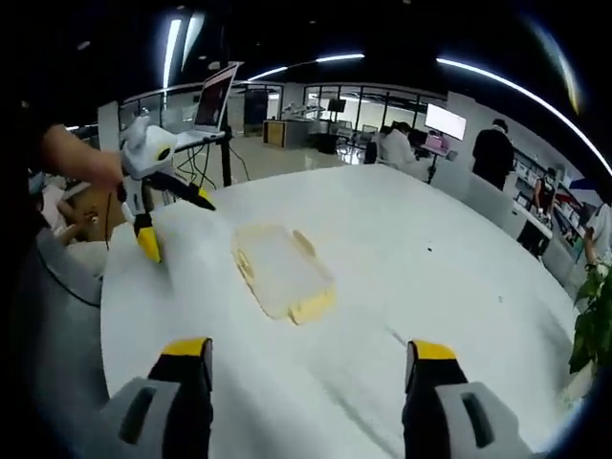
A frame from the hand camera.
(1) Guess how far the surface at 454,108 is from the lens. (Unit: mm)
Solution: 2869 millimetres or so.
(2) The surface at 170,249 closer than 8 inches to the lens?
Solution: No.
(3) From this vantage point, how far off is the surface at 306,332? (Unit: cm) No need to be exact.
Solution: Estimated at 22 centimetres.
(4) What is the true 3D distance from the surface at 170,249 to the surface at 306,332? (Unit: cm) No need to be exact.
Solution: About 28 centimetres apart.
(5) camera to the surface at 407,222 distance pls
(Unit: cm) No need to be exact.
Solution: It's roughly 47 centimetres from the lens.
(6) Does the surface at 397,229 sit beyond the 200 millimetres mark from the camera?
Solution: Yes.
